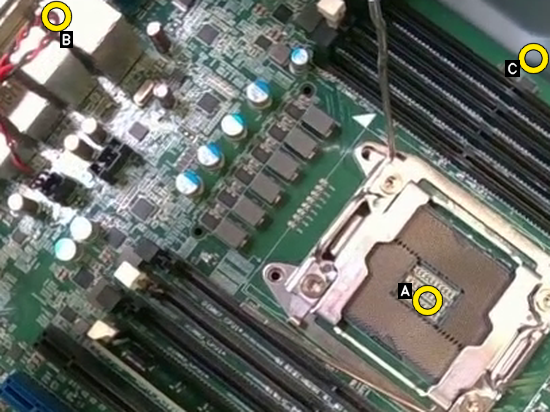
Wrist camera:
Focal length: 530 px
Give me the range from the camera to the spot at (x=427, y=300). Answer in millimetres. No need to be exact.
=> approximately 191 millimetres
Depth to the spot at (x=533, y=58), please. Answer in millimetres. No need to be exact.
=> approximately 200 millimetres
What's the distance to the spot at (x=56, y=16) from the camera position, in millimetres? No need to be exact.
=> approximately 177 millimetres
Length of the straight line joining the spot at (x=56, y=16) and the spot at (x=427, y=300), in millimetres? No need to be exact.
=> approximately 159 millimetres
